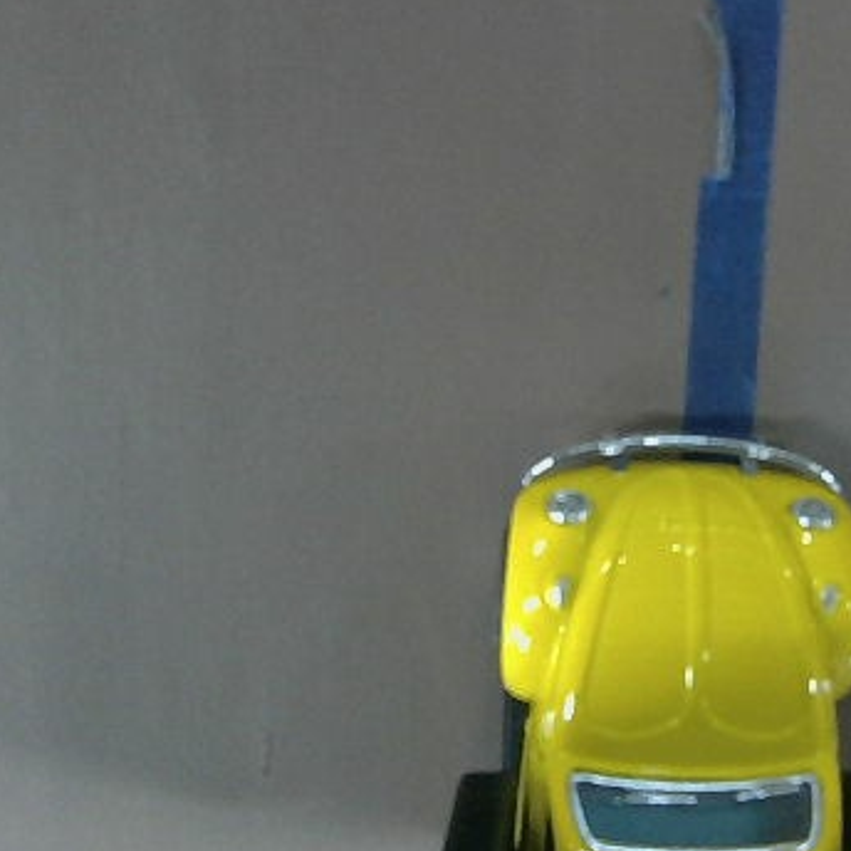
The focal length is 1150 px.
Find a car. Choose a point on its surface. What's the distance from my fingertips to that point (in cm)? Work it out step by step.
Where the fingertips would meet: at (674, 841), depth ~ 16.0 cm
Car: at (686, 587), depth ~ 13.9 cm
Forward = object depth - fingertip depth = 13.9 - 16.0 = -2.1 cm
Right of the fingertips ~ 0.0 cm
Down from the fingertips ~ -3.8 cm
Distance = sqrt(forward**2 + right**2 + down**2) = sqrt((-2.1)**2 + 0.0**2 + (-3.8)**2) = 4.3 cm
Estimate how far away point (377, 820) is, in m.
0.166
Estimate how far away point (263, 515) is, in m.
0.160
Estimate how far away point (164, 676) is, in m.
0.162
